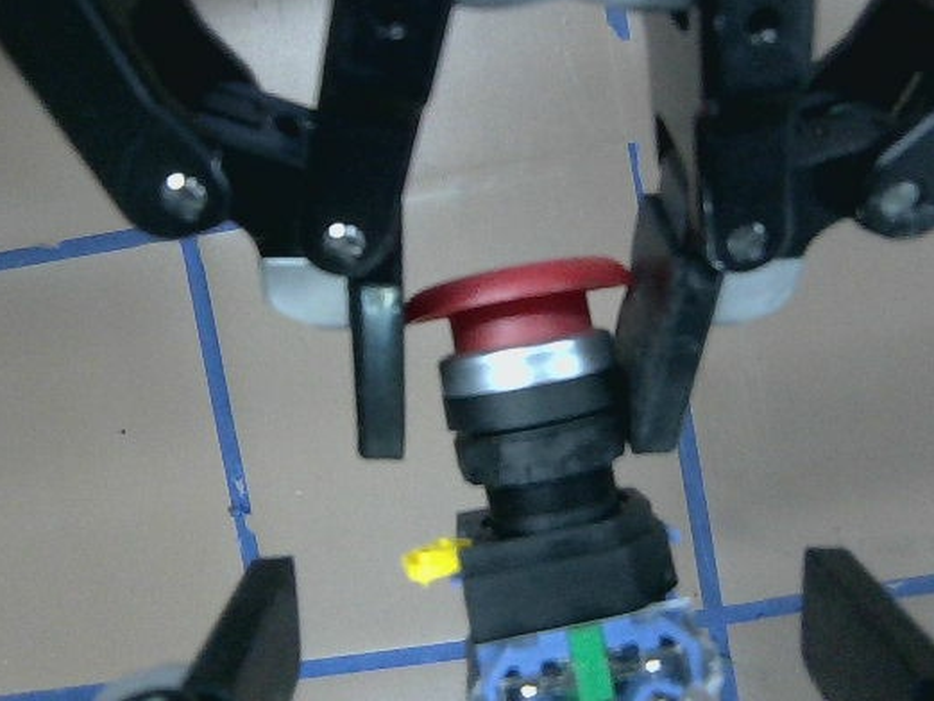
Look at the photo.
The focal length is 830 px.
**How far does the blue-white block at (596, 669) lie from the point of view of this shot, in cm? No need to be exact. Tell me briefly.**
I'd estimate 12 centimeters.

